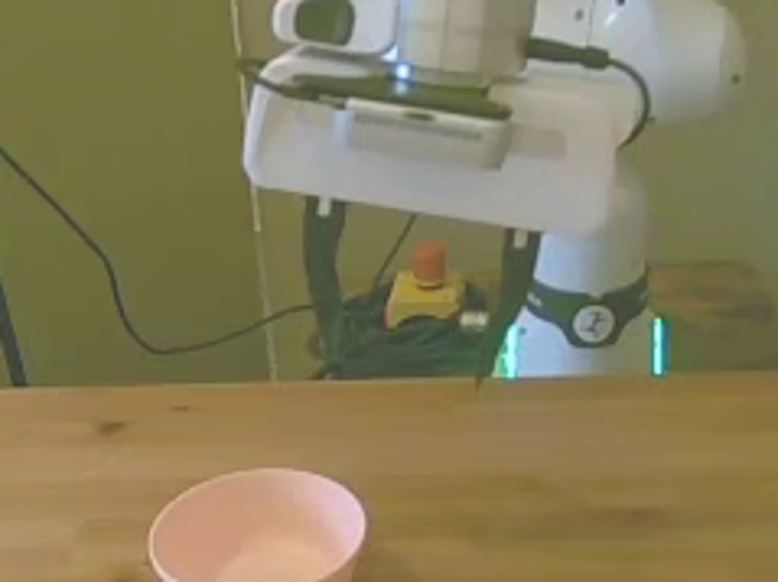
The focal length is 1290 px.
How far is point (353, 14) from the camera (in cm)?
63.7
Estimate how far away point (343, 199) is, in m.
0.704
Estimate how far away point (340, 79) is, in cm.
66.3
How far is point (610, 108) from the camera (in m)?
0.658
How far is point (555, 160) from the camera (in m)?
0.668
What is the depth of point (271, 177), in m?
0.699
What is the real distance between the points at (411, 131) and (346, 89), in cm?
4.0
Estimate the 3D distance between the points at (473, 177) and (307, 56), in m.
0.105
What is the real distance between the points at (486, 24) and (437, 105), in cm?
5.4
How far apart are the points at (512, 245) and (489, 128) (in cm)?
6.5
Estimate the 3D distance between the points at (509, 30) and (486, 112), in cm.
4.4
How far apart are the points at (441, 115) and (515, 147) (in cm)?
4.2
